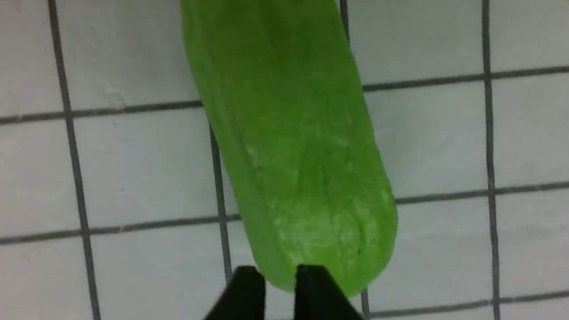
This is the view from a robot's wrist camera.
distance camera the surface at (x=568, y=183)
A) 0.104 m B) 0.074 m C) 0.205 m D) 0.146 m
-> C)
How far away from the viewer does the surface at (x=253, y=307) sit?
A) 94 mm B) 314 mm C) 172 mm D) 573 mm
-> A)
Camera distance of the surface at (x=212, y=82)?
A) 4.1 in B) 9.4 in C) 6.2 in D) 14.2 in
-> C)
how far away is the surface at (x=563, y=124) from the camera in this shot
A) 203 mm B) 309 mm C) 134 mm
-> A)
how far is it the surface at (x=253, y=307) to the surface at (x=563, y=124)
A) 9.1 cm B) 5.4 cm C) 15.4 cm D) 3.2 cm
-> C)
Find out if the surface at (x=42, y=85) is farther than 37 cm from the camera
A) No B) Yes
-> A)
